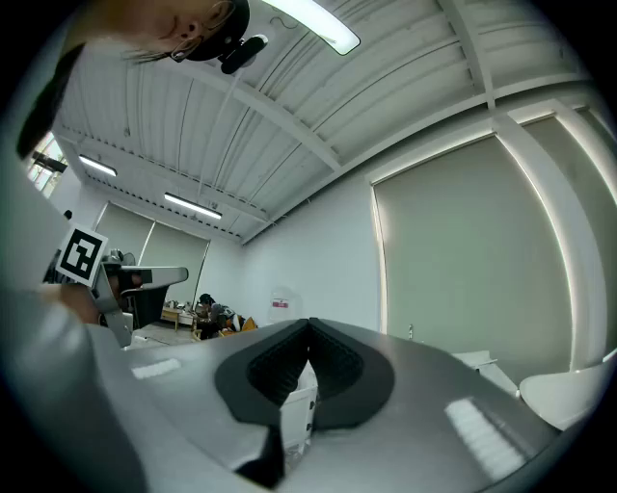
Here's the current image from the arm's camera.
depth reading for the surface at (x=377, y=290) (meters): 1.10
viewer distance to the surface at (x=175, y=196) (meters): 2.07
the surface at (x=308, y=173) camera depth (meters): 2.04
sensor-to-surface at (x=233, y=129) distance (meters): 1.37
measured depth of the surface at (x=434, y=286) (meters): 0.90
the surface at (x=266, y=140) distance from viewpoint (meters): 1.56
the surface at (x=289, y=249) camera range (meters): 2.36
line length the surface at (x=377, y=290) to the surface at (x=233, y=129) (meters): 2.33
